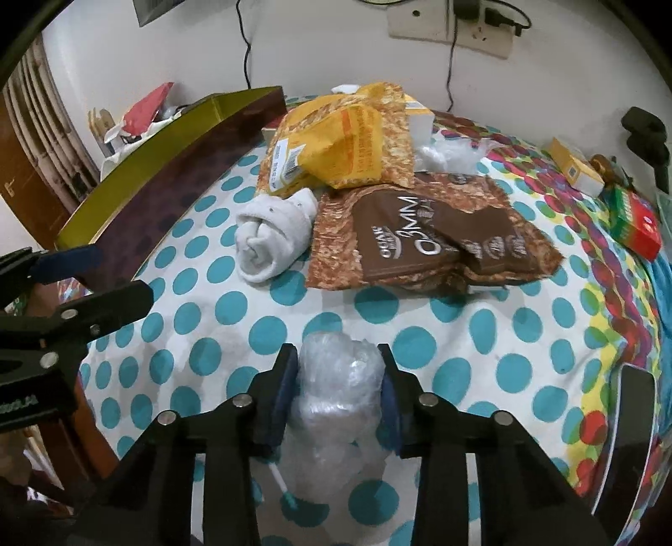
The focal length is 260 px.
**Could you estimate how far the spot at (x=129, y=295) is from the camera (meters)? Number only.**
0.09

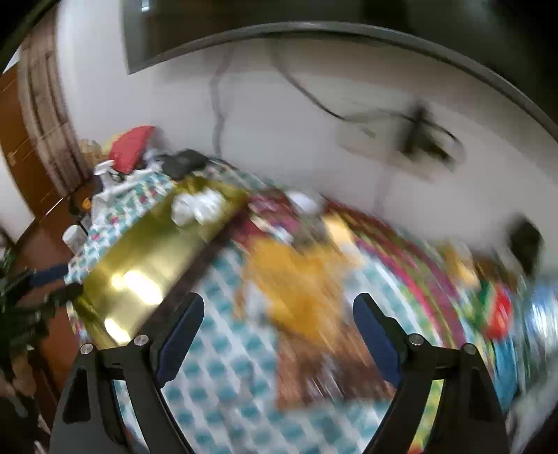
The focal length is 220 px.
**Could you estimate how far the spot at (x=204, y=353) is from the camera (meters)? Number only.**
0.23

